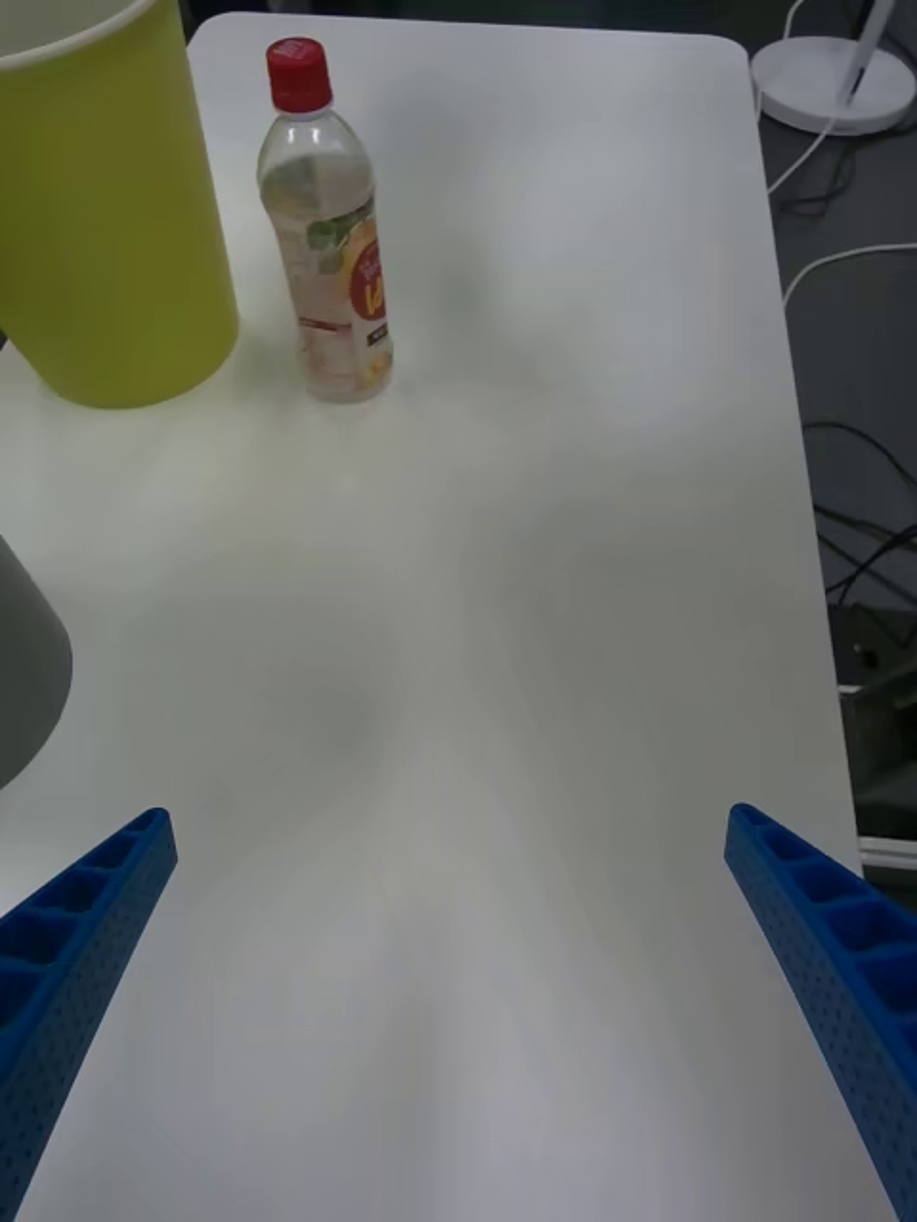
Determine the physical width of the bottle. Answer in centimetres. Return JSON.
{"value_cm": 6}
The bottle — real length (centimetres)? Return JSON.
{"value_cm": 21}
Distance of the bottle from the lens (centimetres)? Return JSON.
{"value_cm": 43}
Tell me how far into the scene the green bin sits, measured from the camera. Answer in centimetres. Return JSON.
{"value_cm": 42}
